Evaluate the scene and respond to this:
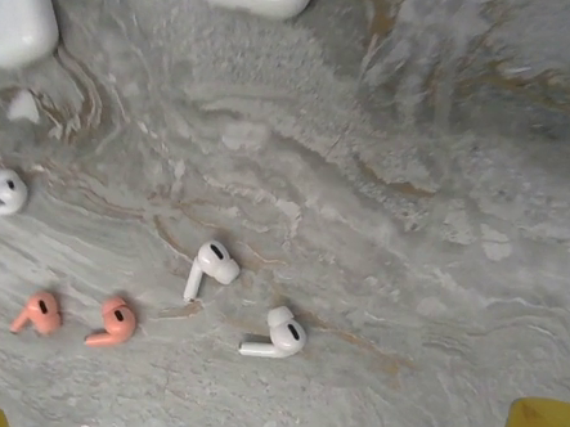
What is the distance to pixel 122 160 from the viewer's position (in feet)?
0.860

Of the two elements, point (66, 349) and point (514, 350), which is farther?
point (66, 349)

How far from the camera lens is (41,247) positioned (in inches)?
10.50

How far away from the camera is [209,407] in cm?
23.8

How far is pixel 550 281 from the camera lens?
215 mm

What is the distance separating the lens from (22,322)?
25.9 centimetres

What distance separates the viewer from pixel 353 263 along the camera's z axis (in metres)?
0.232

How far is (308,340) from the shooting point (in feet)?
0.762

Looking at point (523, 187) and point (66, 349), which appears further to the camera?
point (66, 349)

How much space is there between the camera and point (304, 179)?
24.1 centimetres

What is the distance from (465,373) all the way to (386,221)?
7.3cm

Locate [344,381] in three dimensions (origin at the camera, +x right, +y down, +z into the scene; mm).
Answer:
(27, 76, 227)

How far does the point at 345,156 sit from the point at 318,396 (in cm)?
11.2

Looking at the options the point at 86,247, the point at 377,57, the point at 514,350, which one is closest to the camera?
the point at 514,350

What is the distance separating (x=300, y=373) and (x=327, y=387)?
1.4cm

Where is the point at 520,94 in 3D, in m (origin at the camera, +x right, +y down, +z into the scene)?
(0.101, -0.051, 0.225)

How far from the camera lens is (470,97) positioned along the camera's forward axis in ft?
0.753

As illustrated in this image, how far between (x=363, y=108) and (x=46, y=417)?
0.228 metres

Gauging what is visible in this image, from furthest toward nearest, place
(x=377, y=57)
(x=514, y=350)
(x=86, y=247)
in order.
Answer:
(x=86, y=247), (x=377, y=57), (x=514, y=350)

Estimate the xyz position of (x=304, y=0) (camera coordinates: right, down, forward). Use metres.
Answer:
(0.009, -0.099, 0.238)

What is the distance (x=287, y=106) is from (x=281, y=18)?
1.63 inches

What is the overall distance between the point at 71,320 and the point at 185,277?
7.0 centimetres

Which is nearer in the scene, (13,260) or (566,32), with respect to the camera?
(566,32)
